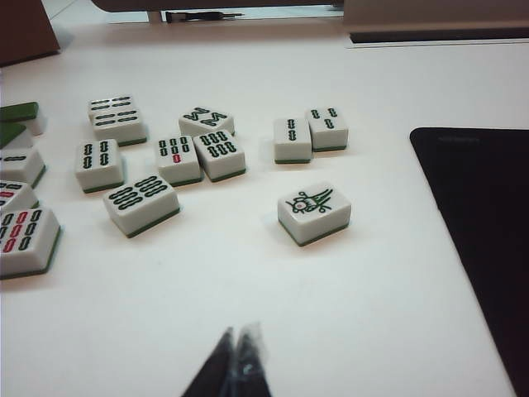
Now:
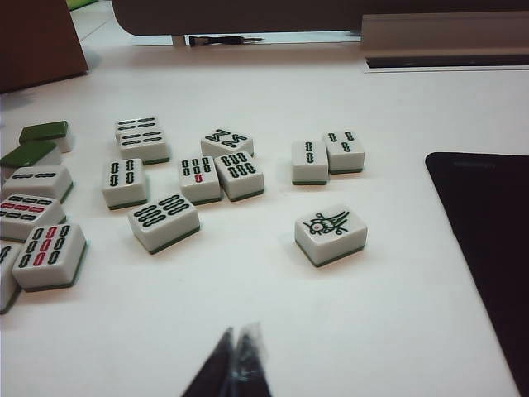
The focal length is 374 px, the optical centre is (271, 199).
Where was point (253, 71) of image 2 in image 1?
[233, 48]
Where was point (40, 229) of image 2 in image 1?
[10, 214]
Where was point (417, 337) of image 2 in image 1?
[402, 312]
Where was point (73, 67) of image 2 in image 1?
[43, 46]
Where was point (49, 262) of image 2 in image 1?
[20, 248]
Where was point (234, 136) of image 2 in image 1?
[213, 114]
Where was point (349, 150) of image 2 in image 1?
[332, 126]
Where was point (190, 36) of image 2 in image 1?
[167, 12]
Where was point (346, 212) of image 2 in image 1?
[330, 190]
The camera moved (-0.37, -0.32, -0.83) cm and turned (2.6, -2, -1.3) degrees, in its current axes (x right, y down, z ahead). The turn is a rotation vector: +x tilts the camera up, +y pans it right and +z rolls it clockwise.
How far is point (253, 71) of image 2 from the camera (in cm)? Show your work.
Match in image 1: (233, 48)
Lens distortion: small
With the camera's turn undone = (233, 48) rotated by (-2.6, 2, 1.3) degrees = (250, 67)
Disparity in y = 67 − 71 = -4 px, too small to triangulate
Depth ≈ 58.3 cm
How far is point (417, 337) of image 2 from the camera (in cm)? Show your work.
Match in image 1: (402, 312)
Lens distortion: small
With the camera's turn undone = (402, 312) rotated by (-2.6, 2, 1.3) degrees = (416, 336)
Disparity in x = 416 − 417 = -1 px, too small to triangulate
Depth ≈ 22.3 cm
